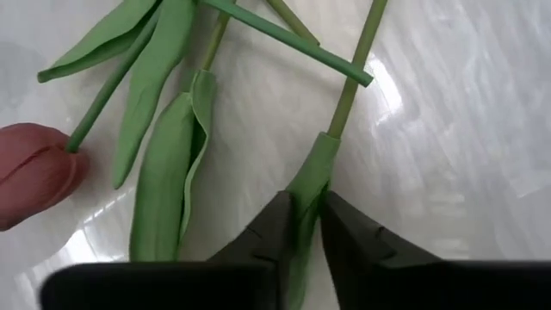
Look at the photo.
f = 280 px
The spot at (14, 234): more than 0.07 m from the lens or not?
yes
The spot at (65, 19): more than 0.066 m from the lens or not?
yes
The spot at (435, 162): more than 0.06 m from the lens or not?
yes
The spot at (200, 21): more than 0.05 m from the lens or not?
yes
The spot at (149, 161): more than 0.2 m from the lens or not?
no
